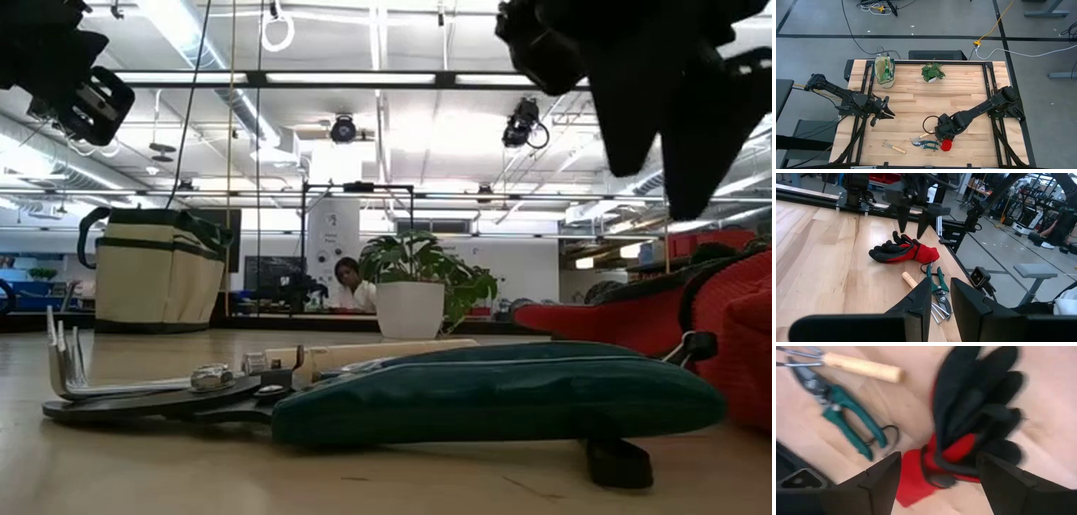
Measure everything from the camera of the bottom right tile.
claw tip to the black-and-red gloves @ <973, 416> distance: 52 millimetres
